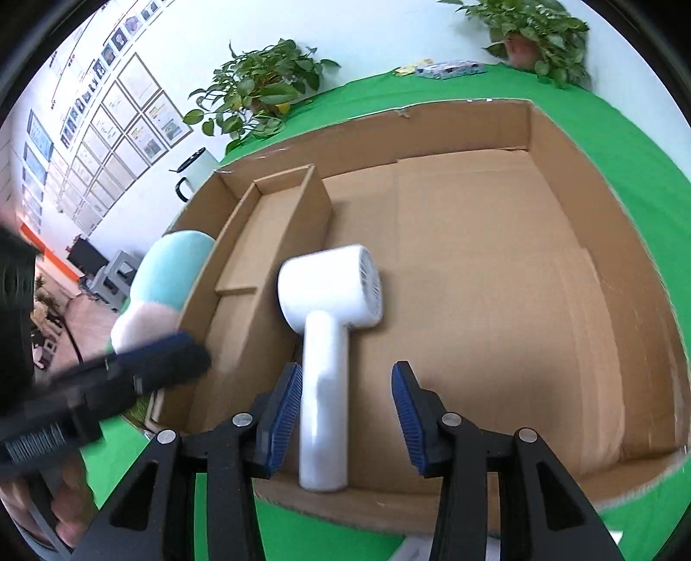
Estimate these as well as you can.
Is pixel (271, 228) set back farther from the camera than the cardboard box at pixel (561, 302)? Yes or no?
Yes
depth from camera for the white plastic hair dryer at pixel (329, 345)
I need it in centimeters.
Around 17.1cm
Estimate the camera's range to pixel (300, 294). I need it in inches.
Around 7.2in
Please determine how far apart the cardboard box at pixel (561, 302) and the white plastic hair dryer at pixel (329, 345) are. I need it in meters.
Around 0.171m
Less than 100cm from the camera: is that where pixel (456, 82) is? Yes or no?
Yes
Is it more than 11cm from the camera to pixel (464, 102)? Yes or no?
Yes
